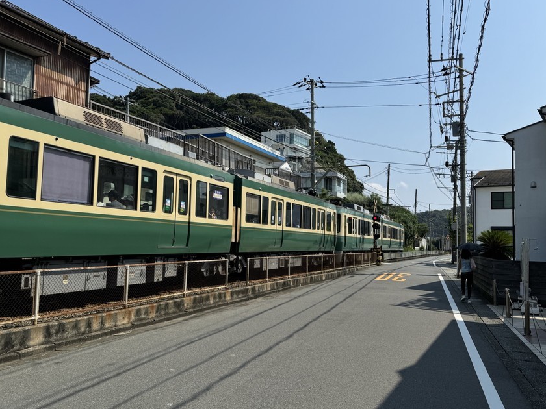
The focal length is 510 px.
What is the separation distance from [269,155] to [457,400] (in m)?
48.5

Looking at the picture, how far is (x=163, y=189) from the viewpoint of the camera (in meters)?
11.6

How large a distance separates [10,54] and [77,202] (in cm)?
1151

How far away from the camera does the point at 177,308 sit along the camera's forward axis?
10.5m

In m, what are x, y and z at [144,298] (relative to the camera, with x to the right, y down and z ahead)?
(-2.83, 2.07, 10.98)

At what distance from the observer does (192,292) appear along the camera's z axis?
39.1 feet

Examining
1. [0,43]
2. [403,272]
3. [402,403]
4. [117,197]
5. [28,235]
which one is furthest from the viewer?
[403,272]

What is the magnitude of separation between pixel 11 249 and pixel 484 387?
689 cm

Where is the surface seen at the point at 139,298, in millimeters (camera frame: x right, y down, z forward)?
(-2903, 2054, 10830)

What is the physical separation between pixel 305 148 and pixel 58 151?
66.8 meters

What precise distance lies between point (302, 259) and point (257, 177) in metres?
4.08

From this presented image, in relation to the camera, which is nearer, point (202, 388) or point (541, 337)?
point (202, 388)

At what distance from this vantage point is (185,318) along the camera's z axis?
10.4 m

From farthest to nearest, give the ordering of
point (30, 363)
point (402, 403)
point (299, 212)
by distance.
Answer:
1. point (299, 212)
2. point (30, 363)
3. point (402, 403)

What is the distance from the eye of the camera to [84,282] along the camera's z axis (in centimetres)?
860

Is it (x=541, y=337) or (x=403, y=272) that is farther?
(x=403, y=272)

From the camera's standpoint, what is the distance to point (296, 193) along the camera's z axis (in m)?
21.2

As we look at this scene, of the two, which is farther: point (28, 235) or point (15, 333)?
point (28, 235)

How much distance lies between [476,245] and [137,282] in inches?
426

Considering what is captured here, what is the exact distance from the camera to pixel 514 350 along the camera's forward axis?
8.09 meters

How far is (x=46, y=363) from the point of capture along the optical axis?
6.42 m

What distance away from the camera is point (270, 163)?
182 feet

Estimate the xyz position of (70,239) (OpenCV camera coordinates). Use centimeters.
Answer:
(-363, 64, 887)
